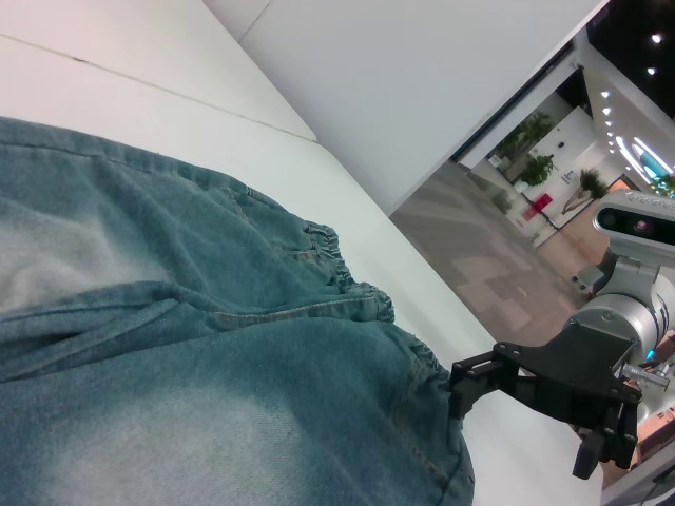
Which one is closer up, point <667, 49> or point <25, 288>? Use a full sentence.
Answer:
For point <667, 49> versus point <25, 288>, closer to the camera is point <25, 288>.
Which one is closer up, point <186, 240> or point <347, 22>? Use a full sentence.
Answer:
For point <186, 240> versus point <347, 22>, closer to the camera is point <186, 240>.
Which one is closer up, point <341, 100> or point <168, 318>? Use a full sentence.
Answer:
For point <341, 100> versus point <168, 318>, closer to the camera is point <168, 318>.
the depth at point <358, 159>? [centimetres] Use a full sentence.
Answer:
Looking through the camera, point <358, 159> is about 96 cm away.
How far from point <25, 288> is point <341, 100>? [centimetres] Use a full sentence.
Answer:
The straight-line distance between point <341, 100> and point <25, 288> is 74 cm.
